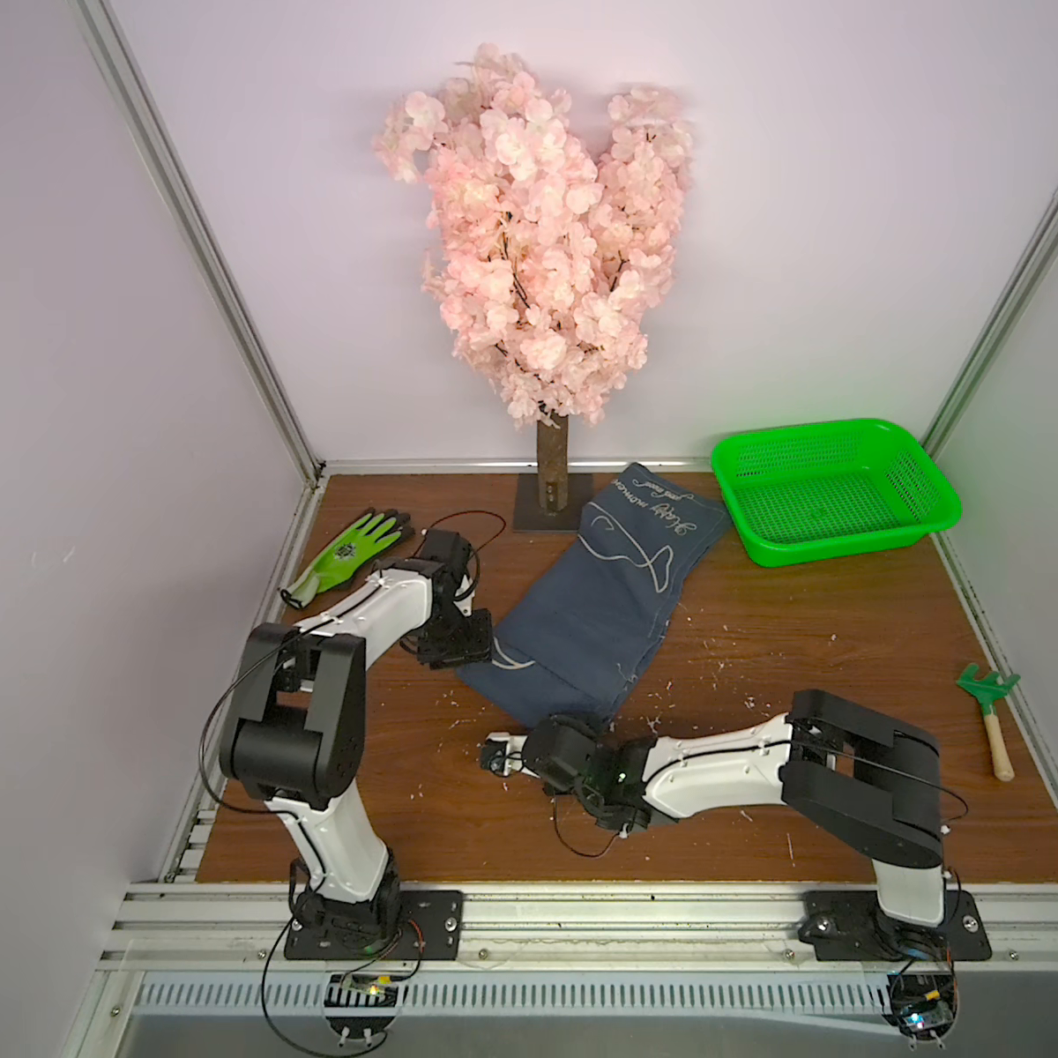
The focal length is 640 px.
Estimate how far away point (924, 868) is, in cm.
47.6
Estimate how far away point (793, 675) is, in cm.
95.8
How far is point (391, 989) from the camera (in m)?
0.722
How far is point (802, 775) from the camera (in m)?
0.476
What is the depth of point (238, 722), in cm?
49.6
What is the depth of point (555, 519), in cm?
114.9
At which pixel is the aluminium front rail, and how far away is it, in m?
(738, 930), 0.760 m
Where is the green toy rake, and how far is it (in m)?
(979, 684), 0.940 m
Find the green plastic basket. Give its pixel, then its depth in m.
(827, 491), 1.190 m
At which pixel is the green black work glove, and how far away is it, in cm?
(365, 537), 111.5 cm
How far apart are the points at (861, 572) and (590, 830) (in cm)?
61.9
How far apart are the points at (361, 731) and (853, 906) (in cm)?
61.9
